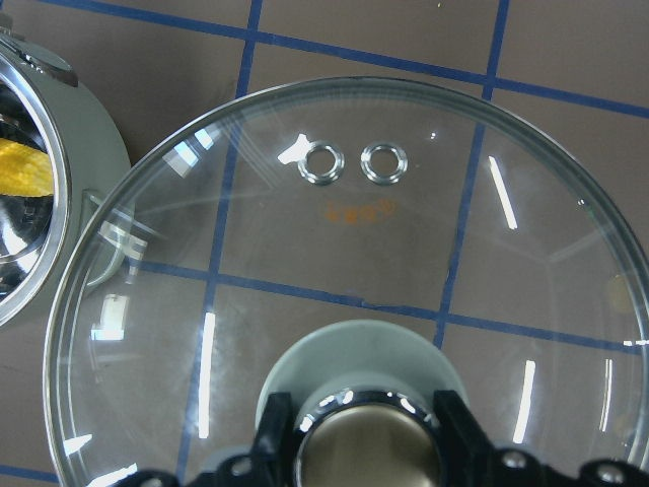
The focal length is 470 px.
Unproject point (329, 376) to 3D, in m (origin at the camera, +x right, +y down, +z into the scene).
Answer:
(-0.001, 0.044, 0.150)

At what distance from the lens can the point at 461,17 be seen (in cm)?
45.1

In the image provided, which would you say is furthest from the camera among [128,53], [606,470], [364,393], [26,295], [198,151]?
[128,53]

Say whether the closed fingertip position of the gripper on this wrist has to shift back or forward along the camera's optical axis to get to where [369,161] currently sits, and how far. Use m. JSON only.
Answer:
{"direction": "forward", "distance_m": 0.060}

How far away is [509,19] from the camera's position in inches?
17.77

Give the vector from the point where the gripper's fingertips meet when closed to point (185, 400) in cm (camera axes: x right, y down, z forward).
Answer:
(-8.5, 2.2, 8.0)

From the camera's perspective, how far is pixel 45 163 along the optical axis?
377 mm

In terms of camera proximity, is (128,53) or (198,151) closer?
(198,151)

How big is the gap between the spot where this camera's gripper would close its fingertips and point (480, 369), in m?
0.288

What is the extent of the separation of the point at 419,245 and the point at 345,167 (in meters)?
0.203

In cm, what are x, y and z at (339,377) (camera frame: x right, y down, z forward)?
(0.3, 4.3, 14.8)

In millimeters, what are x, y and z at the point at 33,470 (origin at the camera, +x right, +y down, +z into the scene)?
(-309, 240, 485)

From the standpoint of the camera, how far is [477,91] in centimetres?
46.0

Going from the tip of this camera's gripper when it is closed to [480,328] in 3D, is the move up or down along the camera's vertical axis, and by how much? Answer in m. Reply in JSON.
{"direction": "down", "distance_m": 0.029}

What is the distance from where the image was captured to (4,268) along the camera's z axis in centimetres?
38.7

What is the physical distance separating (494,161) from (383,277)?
0.224m

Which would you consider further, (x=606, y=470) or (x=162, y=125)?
(x=162, y=125)

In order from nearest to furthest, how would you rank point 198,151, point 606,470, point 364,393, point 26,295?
point 606,470, point 364,393, point 198,151, point 26,295

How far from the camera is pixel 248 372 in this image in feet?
0.877

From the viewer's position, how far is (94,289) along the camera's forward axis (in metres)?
0.206

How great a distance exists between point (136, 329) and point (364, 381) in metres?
0.135

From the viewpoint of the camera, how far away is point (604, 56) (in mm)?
456

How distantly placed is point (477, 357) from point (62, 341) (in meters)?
0.344

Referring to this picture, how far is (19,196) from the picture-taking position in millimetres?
383

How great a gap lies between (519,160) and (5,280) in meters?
0.398

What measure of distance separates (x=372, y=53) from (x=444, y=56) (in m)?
0.070

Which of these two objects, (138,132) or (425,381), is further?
(138,132)
